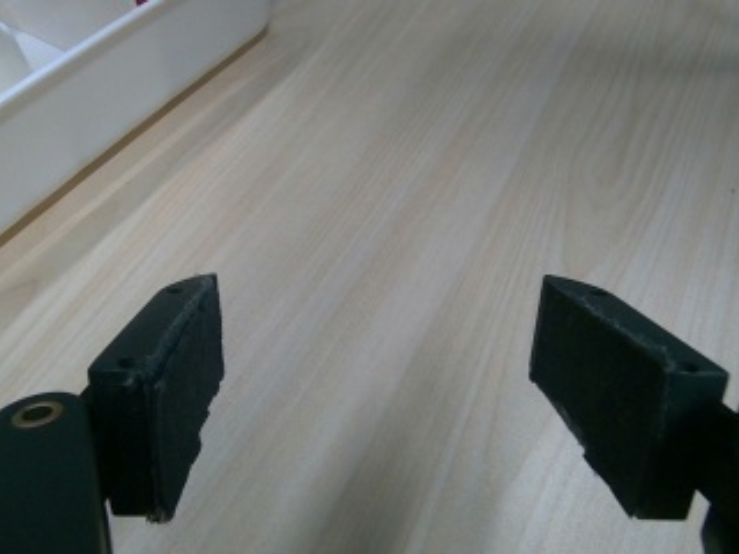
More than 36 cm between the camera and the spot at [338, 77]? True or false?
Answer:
false
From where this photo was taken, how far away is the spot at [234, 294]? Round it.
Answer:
17 cm
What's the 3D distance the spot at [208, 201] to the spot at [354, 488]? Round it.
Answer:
12 cm
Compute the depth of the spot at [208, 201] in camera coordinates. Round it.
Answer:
20 cm
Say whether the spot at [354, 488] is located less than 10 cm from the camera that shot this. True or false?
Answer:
false
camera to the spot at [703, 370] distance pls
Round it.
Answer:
7 cm
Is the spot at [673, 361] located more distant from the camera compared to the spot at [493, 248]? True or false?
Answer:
false
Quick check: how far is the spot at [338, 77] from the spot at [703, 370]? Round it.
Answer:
21 cm
